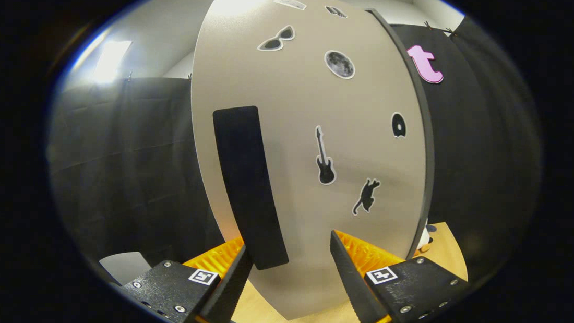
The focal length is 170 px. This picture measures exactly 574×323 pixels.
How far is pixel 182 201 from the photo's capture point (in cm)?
76.3

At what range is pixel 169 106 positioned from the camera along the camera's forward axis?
73.8cm

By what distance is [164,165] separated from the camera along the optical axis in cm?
70.4

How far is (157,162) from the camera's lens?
67.3 centimetres

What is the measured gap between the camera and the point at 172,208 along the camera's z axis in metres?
0.701

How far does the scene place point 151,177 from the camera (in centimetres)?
63.1

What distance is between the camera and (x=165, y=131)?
71.8cm

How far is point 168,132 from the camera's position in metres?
0.734
